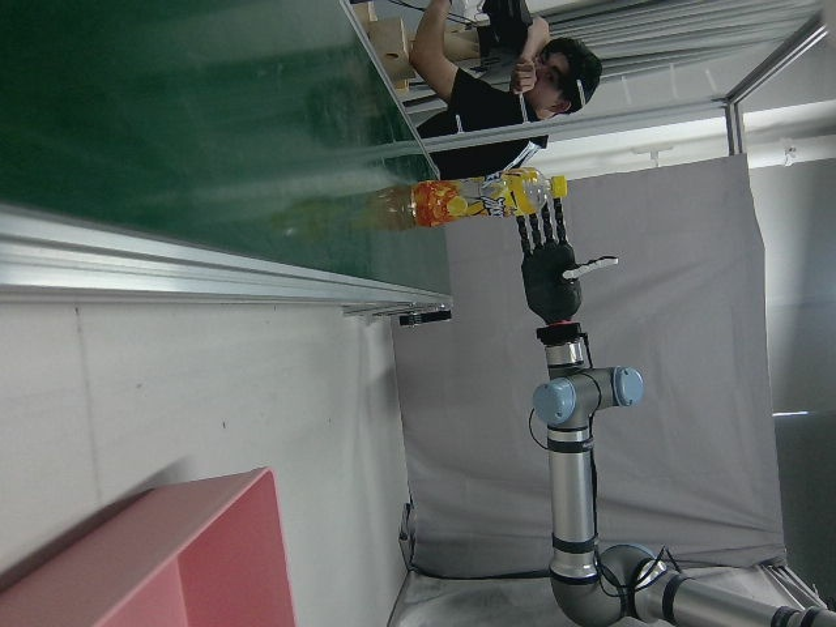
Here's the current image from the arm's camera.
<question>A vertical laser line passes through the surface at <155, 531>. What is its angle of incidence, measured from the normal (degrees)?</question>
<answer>86</answer>
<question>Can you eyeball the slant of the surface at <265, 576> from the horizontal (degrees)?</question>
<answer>88</answer>
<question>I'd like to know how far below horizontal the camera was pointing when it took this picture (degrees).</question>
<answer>9</answer>
